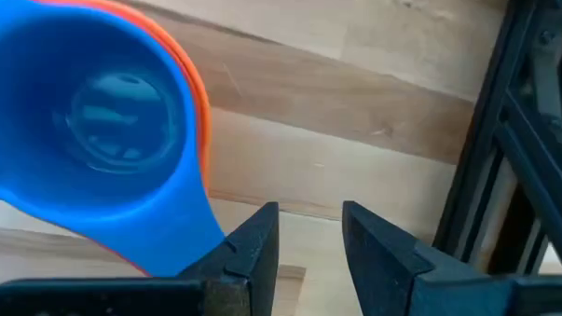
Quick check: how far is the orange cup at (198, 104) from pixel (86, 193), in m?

0.064 metres

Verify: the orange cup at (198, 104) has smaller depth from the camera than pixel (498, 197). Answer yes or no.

yes

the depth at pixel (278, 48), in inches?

6.8 inches

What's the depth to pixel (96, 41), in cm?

12.8 centimetres

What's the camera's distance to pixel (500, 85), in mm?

189 millimetres

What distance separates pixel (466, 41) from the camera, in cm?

19.4 centimetres

